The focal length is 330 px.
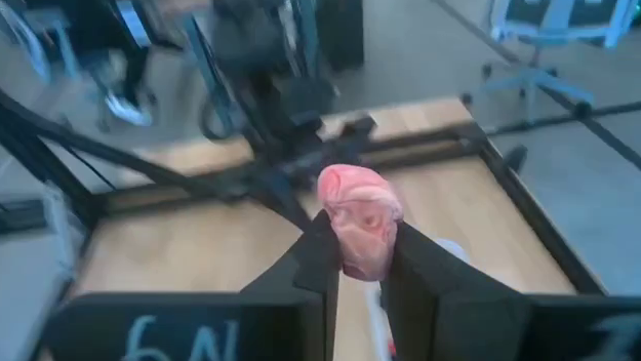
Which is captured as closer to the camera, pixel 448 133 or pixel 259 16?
pixel 259 16

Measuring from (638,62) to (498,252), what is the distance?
2.80 metres

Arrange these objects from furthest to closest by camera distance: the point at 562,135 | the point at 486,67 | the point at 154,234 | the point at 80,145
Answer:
the point at 486,67 → the point at 562,135 → the point at 154,234 → the point at 80,145

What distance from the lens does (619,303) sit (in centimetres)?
3.6

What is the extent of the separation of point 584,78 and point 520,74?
455 mm

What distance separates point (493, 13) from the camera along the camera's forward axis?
184.0cm

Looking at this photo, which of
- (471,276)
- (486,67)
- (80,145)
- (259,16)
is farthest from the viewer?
(486,67)

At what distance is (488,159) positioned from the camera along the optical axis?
23.54 inches

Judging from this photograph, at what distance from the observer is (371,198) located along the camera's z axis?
86mm

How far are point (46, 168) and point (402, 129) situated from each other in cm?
63.5

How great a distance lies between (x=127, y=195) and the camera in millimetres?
648

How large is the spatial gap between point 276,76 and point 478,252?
1.264 feet

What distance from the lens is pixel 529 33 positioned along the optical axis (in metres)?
1.73

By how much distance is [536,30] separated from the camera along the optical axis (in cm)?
169.8

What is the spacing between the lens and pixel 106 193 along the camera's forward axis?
0.64m

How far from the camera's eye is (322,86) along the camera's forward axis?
13.09 inches

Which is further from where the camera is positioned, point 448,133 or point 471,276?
point 448,133

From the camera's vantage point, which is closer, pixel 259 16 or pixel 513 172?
pixel 259 16

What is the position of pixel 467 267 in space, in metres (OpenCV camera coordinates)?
(0.032, 0.019, 0.071)

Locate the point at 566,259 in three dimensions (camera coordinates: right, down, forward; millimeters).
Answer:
(340, 110, 453)

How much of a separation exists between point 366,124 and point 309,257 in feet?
1.10

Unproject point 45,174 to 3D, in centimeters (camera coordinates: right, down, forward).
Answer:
(-44.3, -0.9, 52.9)

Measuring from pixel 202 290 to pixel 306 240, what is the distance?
1.568 feet
